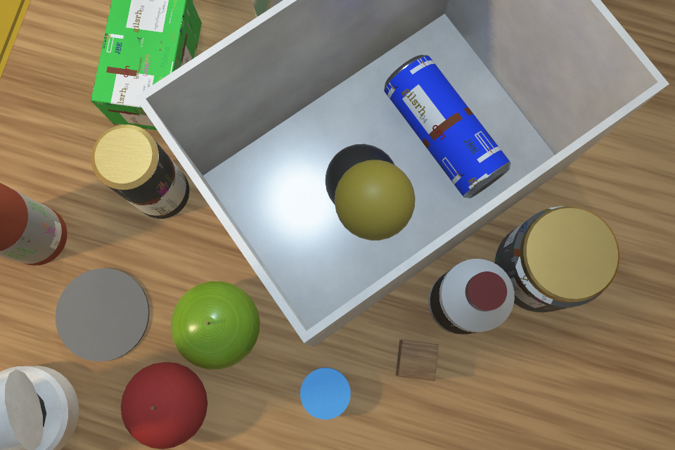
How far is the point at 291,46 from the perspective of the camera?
573mm

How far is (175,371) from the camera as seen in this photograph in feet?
2.071

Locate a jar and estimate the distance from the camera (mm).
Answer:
[559,259], 597 mm

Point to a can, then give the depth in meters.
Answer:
(140, 171), 0.577 meters

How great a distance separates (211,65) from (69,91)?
10.88 inches

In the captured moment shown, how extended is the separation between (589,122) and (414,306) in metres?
0.225

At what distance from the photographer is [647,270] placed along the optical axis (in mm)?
699

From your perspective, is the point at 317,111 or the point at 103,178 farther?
the point at 317,111

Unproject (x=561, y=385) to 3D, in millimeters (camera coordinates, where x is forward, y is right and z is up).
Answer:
(681, 206, -148)

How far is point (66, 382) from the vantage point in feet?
2.193

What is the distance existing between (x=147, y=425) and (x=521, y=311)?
34.9 centimetres

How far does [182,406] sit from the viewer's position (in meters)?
0.616

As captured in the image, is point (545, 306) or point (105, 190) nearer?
point (545, 306)

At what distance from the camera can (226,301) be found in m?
0.628

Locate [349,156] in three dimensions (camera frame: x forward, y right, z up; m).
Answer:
(0.653, 0.010, 0.060)

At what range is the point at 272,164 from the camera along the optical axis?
0.714 meters

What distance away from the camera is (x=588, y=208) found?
2.328ft

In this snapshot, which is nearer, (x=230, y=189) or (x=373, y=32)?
(x=373, y=32)

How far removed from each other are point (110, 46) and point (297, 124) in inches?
7.27
